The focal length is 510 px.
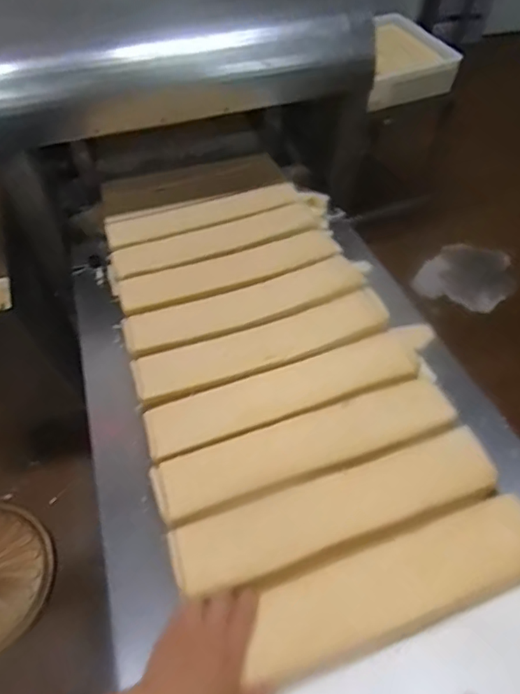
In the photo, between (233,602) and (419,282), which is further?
(419,282)

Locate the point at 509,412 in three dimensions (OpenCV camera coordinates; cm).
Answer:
(87.7, 22.9, 179.2)

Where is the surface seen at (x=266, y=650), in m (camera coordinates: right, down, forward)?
(0.006, 0.283, 0.476)

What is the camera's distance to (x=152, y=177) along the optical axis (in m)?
1.010

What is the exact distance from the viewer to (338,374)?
2.237ft

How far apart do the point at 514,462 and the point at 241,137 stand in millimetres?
852

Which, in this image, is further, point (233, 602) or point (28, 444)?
point (28, 444)

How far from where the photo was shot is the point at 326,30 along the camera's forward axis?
84.5 centimetres

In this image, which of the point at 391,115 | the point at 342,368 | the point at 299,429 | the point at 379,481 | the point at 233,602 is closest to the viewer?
the point at 233,602

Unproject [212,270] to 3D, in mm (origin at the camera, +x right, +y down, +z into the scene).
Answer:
(-81, -129, 861)

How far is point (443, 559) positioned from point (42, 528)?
1273 mm

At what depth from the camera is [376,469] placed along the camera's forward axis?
0.573m

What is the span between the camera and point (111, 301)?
34.80 inches

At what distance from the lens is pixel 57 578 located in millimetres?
1452

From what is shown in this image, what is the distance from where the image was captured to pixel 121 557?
594mm

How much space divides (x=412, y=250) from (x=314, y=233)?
1.399 meters

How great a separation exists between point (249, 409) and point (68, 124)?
579mm

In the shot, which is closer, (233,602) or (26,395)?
(233,602)

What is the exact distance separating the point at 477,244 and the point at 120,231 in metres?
1.688

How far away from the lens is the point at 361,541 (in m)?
0.534

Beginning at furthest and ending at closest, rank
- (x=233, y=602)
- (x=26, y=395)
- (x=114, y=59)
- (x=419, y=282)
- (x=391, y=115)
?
(x=419, y=282) > (x=391, y=115) > (x=26, y=395) > (x=114, y=59) > (x=233, y=602)

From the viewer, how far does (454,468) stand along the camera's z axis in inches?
22.62

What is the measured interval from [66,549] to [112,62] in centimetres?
128.3
